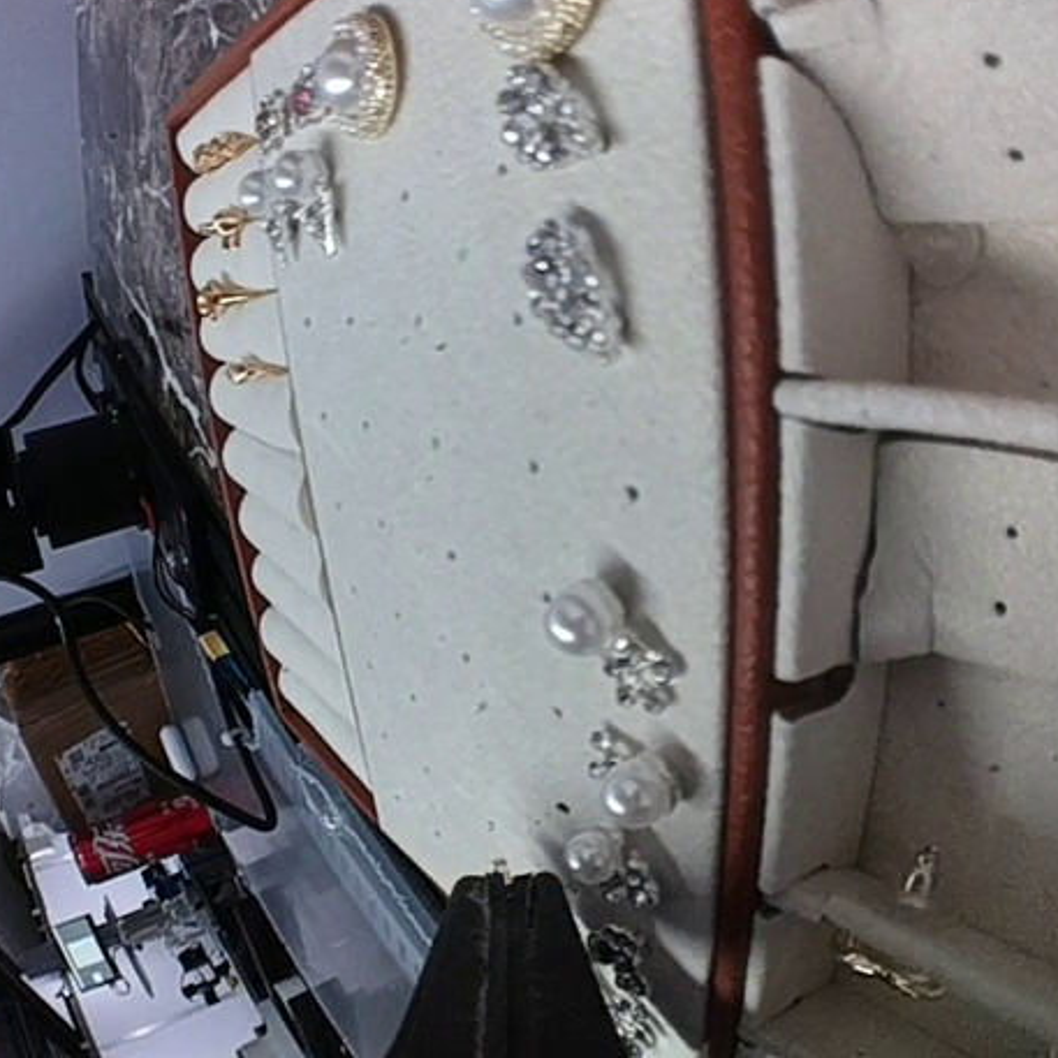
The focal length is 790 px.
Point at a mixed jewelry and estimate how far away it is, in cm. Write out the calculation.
Pixel: (568, 285)
Opposite edges: (538, 228), (607, 360)
Apparent size = √((607 − 538)² + (360 − 228)²) = 149 px
Real size ≈ 1.3 cm
Distance = focal length × real size / apparent size = 790 × 1.3 / 149 = 6.9 cm
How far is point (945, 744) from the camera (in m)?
0.064
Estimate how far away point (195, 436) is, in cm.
30.0
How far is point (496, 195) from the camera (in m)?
0.070
